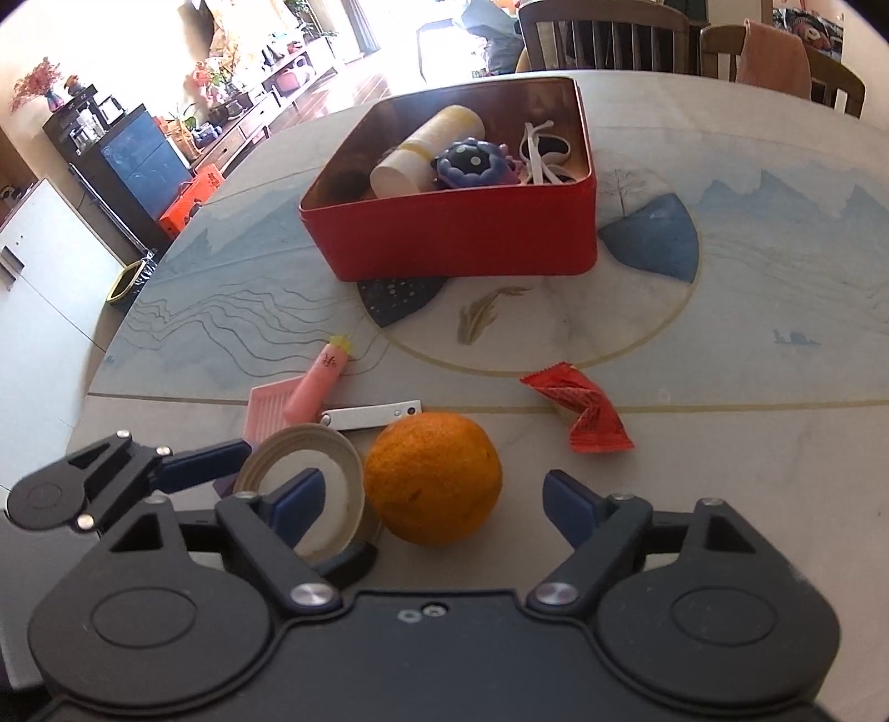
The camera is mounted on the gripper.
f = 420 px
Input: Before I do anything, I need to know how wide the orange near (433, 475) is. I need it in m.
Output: 0.049 m.
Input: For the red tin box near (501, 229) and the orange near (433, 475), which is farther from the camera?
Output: The red tin box.
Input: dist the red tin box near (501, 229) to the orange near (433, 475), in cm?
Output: 14.0 cm.
